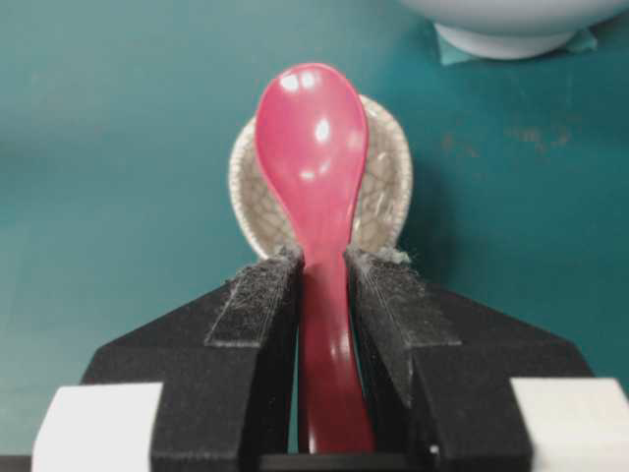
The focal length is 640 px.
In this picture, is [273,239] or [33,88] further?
[33,88]

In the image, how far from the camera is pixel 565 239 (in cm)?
23.4

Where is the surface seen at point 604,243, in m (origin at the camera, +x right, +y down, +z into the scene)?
(0.106, -0.001, 0.230)

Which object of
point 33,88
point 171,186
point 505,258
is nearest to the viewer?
point 505,258

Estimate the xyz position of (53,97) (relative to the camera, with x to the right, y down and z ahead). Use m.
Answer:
(-0.128, -0.074, 0.318)

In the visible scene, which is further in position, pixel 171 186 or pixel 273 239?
pixel 171 186

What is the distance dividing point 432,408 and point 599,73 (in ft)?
0.810

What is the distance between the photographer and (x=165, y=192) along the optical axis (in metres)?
0.273

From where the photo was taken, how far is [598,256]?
0.747ft

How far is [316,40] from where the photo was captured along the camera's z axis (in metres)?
0.317

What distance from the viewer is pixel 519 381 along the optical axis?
84mm

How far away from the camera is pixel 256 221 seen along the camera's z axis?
23.4 centimetres

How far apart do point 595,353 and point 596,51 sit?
0.492 feet

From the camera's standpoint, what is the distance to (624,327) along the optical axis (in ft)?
0.693

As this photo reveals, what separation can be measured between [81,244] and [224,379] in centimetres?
19.7

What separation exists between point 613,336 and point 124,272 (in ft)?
0.588

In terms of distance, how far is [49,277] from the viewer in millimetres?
255
